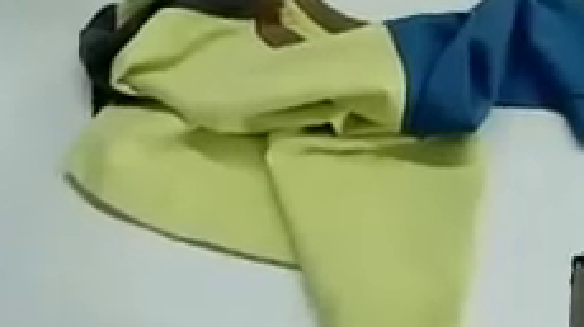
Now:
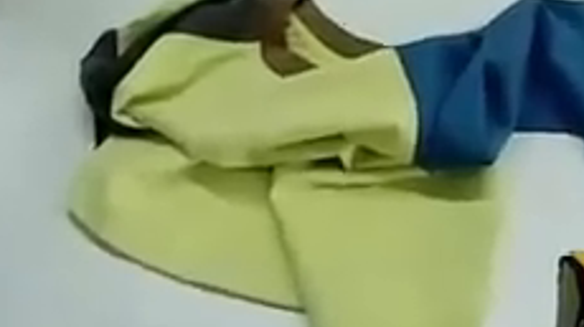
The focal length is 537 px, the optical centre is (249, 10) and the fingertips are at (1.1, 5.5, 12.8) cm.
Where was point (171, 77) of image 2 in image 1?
[168, 48]
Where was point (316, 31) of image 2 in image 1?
[308, 11]
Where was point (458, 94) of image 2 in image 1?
[444, 66]
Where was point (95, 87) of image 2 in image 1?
[94, 57]
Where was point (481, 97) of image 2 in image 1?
[466, 70]
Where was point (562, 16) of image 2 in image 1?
[544, 2]
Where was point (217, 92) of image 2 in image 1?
[212, 63]
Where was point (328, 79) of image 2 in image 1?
[320, 51]
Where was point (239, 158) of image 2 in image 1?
[236, 124]
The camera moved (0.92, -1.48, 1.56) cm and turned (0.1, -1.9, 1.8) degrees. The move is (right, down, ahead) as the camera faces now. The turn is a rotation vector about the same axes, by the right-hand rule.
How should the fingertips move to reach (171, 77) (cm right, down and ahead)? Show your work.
Match in image 1: (168, 48)
Lens distortion: small
Without the rotation = (168, 48) rotated by (-0.1, 1.9, -1.8) degrees = (187, 51)
Disparity in y = 51 − 77 = -26 px
Pixels from centre = 51 − 10 = 41 px
Depth = (focal length × move down − pixels from centre × move ahead) / disparity = (537 × (-1.48) − 41 × 1.56) / (-26) = (-794.76 − 63.96) / (-26) = -858.72 / (-26) = 33.0 cm
Right of the camera = (x − centre x) × depth / focal length = (171 − 249) × 33.0 / 537 = -4.8 cm
Down from the camera = (y − centre y) × depth / focal length = (77 − 10) × 33.0 / 537 = 4.1 cm
Offset = (right, down, depth) − fingertips = (-4.8, 4.1, 33.0) − (1.1, 5.5, 12.8) = (-5.9, -1.4, 20.2) cm
Between the fingers? no
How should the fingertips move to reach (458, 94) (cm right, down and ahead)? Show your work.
Match in image 1: (444, 66)
Lens distortion: too large to triangulate
Estimated depth ≈ 24.4 cm
Right of the camera ≈ 10.1 cm
Down from the camera ≈ 4.1 cm
Offset = (right, down, depth) − fingertips = (10.1, 4.1, 24.4) − (1.1, 5.5, 12.8) = (9.0, -1.4, 11.6) cm
Between the fingers? no
